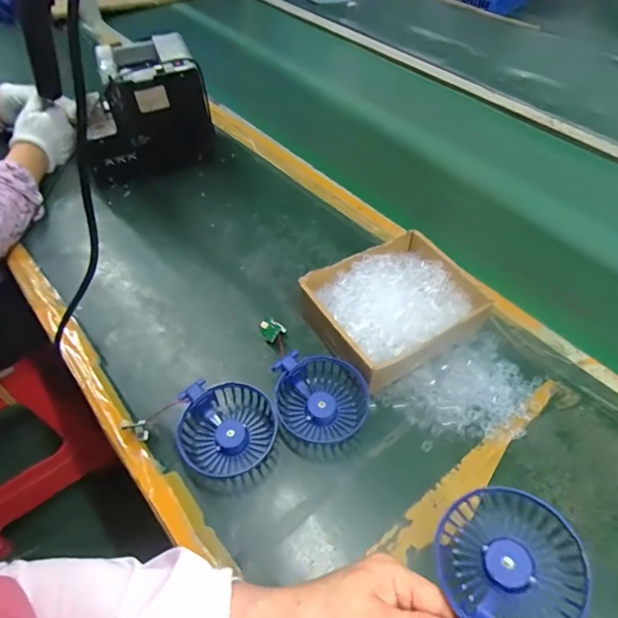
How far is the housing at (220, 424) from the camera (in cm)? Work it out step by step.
Endpoints: (176, 430), (277, 430)
Actual size ≈ 9.8 cm
Size in pixels = 277 − 176 = 101 px
Focal length ≈ 450 px
Depth = focal length × actual size / size in pixels = 450 × 9.8 / 101 = 43.7 cm
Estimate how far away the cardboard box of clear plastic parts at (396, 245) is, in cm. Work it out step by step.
Endpoints: (325, 345), (458, 265)
Actual size ≈ 17.5 cm
Size in pixels = √((458 − 325)² + (345 − 265)²) = 155 px
Depth = focal length × actual size / size in pixels = 450 × 17.5 / 155 = 50.8 cm
